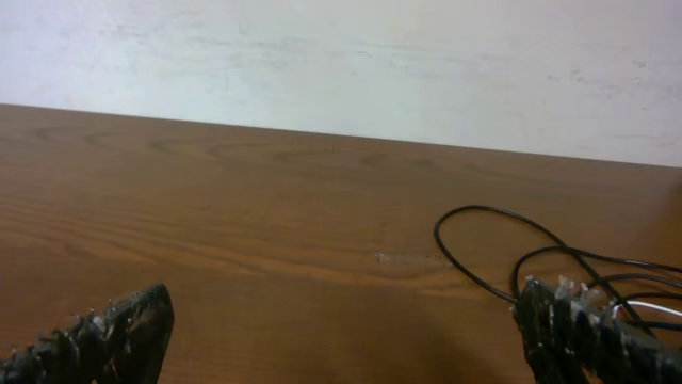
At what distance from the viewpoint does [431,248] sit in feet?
1.223

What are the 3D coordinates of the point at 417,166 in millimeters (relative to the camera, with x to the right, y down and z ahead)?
(122, -36, 532)

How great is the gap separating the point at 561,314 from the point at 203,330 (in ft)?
0.859

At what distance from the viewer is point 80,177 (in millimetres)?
440

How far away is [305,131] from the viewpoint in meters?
0.619

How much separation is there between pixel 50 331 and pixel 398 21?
1.777 ft

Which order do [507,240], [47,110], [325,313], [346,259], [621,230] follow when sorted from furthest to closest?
[47,110]
[621,230]
[507,240]
[346,259]
[325,313]

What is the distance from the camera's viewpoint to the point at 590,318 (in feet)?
0.221

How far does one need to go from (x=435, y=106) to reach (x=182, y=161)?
408 millimetres

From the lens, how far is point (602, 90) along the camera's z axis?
54.6 cm

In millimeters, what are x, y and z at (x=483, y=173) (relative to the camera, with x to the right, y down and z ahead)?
(223, -26, 530)

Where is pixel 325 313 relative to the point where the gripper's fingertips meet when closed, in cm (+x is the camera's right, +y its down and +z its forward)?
(-1.0, 6.9, 19.7)

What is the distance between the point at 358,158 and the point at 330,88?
0.134 m

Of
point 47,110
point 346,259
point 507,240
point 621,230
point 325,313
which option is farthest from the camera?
point 47,110

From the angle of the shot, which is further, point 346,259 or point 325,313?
point 346,259

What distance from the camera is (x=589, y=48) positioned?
518 millimetres

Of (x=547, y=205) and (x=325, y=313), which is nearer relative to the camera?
(x=325, y=313)

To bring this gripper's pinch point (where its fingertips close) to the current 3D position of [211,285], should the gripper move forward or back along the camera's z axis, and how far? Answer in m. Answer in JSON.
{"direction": "forward", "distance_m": 0.213}

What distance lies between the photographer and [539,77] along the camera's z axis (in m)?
0.543

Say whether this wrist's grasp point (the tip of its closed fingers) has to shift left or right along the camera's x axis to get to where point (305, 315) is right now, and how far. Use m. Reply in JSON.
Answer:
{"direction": "left", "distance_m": 0.027}

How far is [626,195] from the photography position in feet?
1.649

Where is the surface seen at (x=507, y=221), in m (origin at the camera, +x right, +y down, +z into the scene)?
(0.210, 0.038, 0.425)

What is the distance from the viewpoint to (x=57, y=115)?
605 millimetres

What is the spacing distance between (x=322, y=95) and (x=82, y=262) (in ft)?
1.345

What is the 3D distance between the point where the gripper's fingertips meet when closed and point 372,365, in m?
0.188

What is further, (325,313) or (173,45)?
(173,45)

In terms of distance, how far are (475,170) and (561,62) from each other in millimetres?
211
